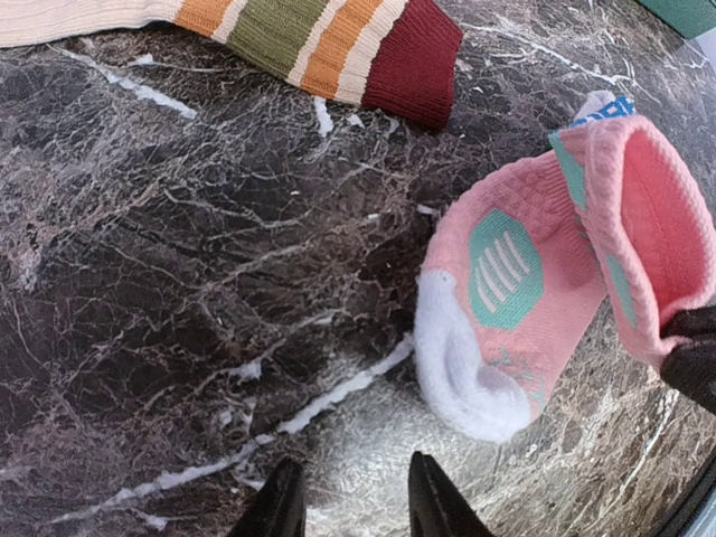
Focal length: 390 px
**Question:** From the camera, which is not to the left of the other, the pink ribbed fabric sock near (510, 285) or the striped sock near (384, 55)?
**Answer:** the pink ribbed fabric sock

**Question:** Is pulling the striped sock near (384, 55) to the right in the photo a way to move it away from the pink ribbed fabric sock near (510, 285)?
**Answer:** no

